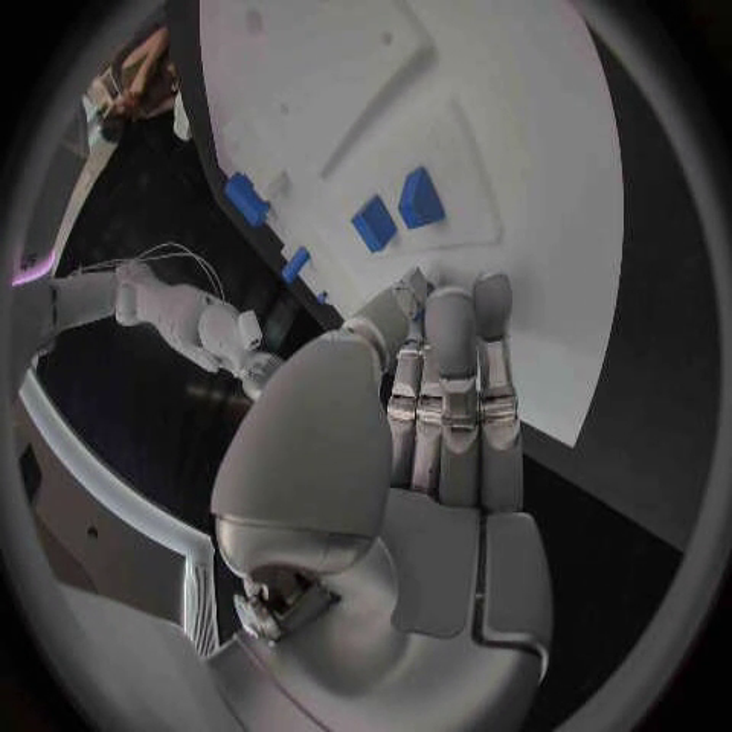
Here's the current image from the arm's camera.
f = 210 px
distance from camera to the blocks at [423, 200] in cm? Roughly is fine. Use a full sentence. The distance between the camera and the blocks at [423, 200] comes out to 7 centimeters.
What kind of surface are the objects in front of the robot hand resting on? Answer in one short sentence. They are resting on a smooth, pale white or grey surface.
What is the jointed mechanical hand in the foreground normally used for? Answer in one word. Grasping
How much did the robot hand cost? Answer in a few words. Can't tell from the photo.
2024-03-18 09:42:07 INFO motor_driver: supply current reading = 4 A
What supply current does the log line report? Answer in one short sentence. The log line reports a supply current of 4 A.
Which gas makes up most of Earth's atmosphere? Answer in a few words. Nitrogen gas
